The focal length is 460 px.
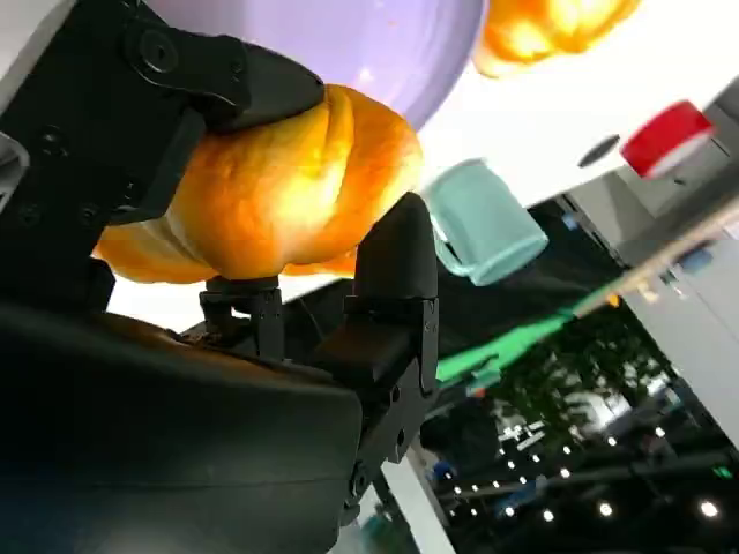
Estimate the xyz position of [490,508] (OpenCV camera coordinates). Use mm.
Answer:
(877, 1661, 3281)

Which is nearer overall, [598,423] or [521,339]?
[521,339]

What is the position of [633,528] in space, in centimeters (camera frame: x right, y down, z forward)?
(178.2, 167.3, 302.8)

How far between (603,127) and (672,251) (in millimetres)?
1508

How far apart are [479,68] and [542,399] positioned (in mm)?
4152

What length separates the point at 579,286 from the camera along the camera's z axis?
985 mm

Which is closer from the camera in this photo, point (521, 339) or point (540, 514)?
point (521, 339)

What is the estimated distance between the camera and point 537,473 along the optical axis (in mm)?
3380

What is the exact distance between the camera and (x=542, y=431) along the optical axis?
3.942 meters

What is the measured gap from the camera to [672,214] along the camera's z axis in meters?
1.864

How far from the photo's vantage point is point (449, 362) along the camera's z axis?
2.906 ft

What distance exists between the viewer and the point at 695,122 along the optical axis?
526mm

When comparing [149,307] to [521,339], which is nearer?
[149,307]

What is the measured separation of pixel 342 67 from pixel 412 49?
39 millimetres

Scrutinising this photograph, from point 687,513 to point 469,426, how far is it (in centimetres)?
143.6

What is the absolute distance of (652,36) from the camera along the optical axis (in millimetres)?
369

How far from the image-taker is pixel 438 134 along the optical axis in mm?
344

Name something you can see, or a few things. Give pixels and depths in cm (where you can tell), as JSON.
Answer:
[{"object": "plate", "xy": [381, 46], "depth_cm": 23.3}, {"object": "bread", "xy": [267, 184]}]
